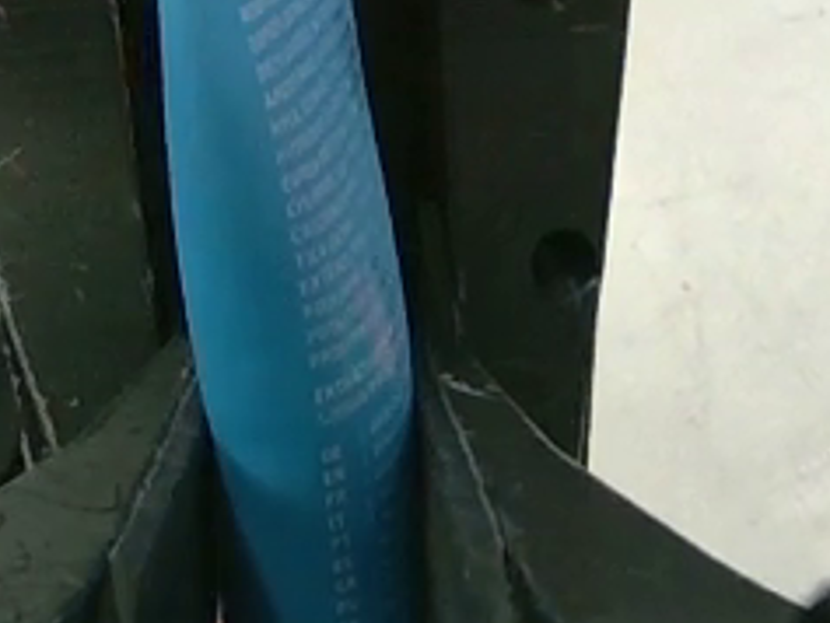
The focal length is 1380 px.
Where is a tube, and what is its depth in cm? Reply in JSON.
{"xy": [295, 239], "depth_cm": 11.1}
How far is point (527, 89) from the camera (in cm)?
15.3
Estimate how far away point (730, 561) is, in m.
0.537
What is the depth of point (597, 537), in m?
0.089
